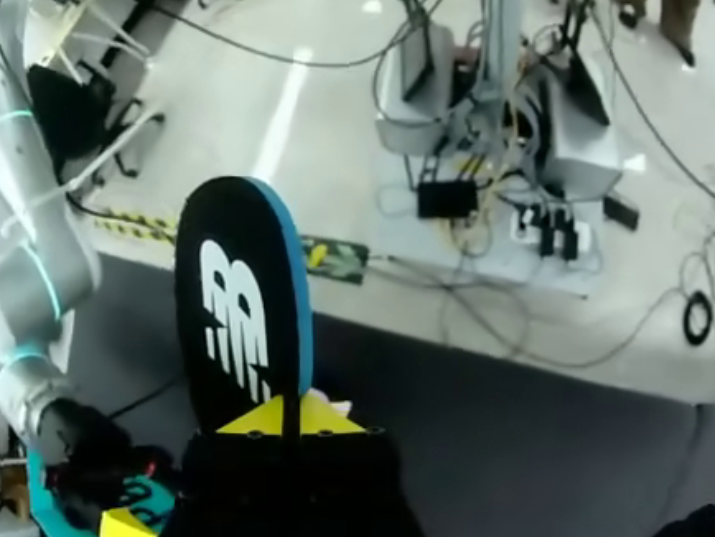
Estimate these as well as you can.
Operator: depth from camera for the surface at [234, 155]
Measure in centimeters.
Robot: 150.5
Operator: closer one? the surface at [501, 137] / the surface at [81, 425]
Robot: surface at [81, 425]
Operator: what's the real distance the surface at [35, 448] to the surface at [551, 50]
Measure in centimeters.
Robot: 133.8
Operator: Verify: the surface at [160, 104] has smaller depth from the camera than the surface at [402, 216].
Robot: no
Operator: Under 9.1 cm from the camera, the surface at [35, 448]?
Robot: no
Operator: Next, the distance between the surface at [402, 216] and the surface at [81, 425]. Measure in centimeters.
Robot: 104.6
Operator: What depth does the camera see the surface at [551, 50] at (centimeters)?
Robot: 76.1
